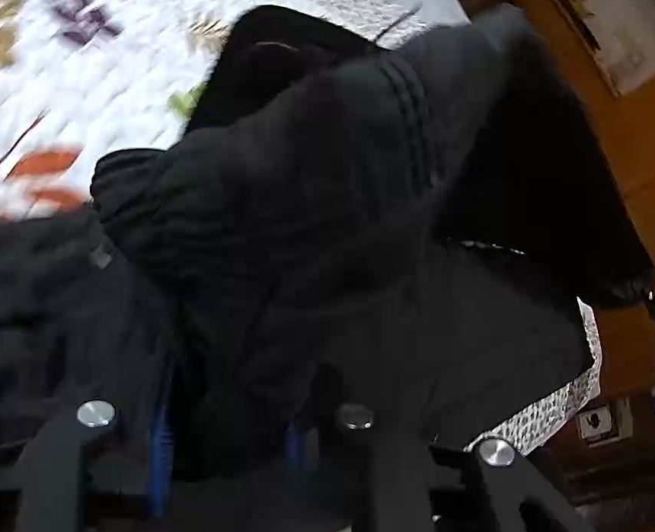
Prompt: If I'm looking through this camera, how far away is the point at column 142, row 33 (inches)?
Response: 14 in.

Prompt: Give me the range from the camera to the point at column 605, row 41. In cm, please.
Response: 217 cm.

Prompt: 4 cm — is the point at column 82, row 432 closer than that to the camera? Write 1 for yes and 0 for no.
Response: 0

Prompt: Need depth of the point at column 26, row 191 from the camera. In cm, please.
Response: 23 cm.

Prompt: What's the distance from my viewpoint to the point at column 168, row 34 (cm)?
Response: 37 cm.

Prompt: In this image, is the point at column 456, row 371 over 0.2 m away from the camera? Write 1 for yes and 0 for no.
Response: 1

